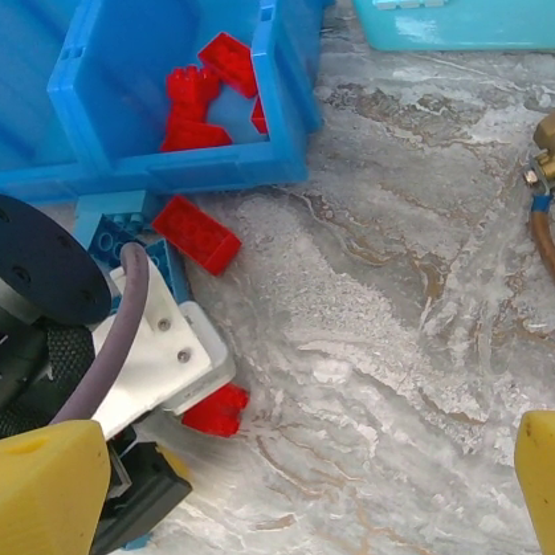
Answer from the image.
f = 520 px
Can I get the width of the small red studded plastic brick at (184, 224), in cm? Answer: 3.2 centimetres
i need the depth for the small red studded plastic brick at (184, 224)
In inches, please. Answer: 15.0 inches
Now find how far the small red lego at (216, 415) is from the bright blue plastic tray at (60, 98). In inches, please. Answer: 9.3 inches
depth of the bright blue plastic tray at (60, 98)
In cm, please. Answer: 35.0 centimetres
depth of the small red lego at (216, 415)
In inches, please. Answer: 12.3 inches
